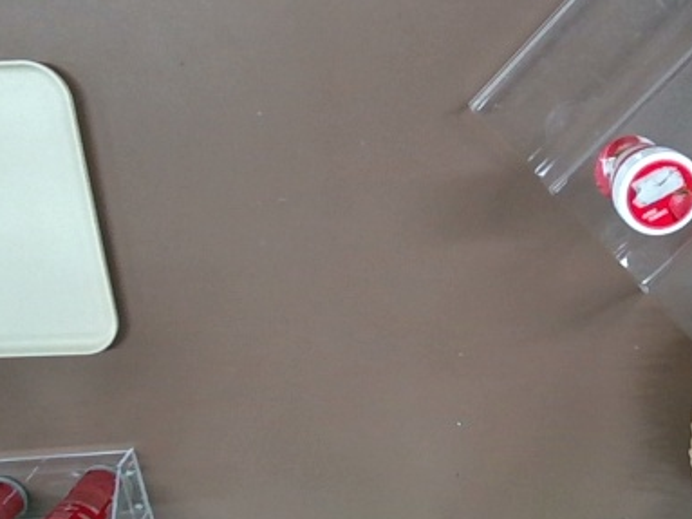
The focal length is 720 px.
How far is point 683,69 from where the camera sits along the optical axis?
56.0 centimetres

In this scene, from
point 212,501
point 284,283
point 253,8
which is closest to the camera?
point 253,8

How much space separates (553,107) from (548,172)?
55mm

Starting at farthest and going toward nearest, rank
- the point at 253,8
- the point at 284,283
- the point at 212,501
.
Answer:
the point at 212,501 → the point at 284,283 → the point at 253,8

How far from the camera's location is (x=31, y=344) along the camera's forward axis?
0.710 m

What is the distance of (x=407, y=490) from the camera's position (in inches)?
28.28

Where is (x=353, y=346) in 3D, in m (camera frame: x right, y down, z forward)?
(0.007, 0.081, 0.675)

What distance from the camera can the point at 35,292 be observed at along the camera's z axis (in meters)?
0.693

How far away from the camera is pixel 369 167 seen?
622mm

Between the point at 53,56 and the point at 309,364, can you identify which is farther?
the point at 309,364

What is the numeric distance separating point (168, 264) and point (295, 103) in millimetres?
187

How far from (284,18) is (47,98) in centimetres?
20.7

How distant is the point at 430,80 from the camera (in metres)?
0.595

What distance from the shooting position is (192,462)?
2.416 ft

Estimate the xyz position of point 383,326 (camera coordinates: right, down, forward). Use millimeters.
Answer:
(35, 62, 664)

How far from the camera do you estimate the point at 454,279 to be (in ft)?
2.102

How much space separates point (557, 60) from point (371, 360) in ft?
1.033

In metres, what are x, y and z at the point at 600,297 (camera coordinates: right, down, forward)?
(0.231, 0.034, 0.629)

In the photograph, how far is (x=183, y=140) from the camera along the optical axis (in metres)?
0.636

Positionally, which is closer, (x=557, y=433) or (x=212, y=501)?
(x=557, y=433)

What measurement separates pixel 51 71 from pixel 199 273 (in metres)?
0.201

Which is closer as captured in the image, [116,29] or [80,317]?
[116,29]

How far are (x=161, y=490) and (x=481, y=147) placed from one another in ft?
1.537
